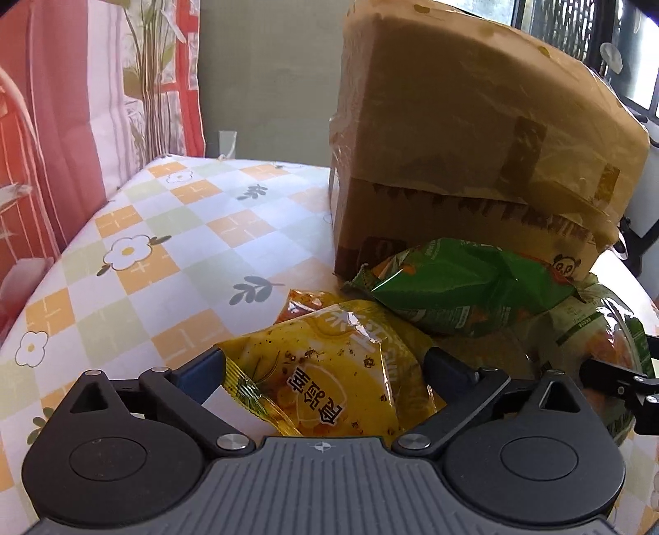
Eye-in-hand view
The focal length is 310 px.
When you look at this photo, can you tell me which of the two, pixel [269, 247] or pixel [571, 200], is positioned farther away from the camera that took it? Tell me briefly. Probably pixel [269, 247].
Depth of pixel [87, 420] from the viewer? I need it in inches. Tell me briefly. Looks like 2.2 inches.
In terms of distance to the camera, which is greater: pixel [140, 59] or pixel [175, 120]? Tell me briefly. Looks like pixel [175, 120].
